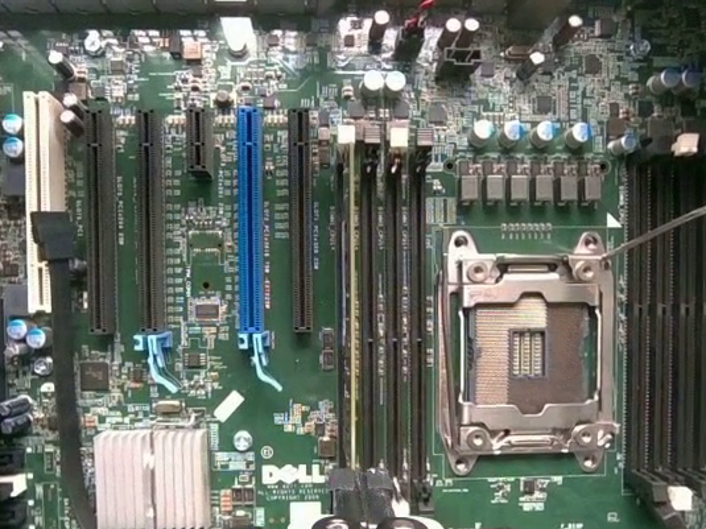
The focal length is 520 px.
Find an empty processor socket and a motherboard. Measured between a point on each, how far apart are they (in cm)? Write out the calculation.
Empty processor socket: at (524, 351), depth ~ 21.9 cm
Motherboard: at (209, 263), depth ~ 21.7 cm
Difference in the image plane ~ 13.8 cm
Depth difference = 21.9 - 21.7 = 0.2 cm
Distance = sqrt(difference in the image plane**2 + depth difference**2) = sqrt(13.8**2 + 0.2**2) = 13.8 cm
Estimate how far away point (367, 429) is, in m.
0.22
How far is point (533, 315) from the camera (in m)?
0.22
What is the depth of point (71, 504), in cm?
21.2
